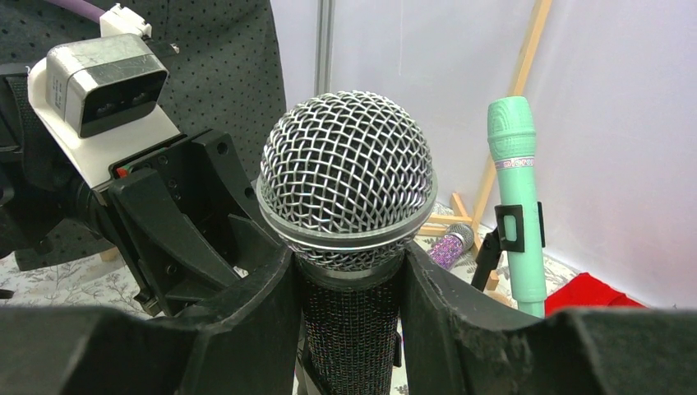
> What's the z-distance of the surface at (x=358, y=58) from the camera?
about 84.0 centimeters
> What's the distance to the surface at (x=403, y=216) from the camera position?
about 9.5 centimeters
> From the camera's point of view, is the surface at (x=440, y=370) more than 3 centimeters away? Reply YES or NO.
YES
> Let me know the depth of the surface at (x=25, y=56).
about 37.2 centimeters
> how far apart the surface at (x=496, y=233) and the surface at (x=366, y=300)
about 29.9 centimeters
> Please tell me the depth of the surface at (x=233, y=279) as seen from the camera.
about 18.6 centimeters
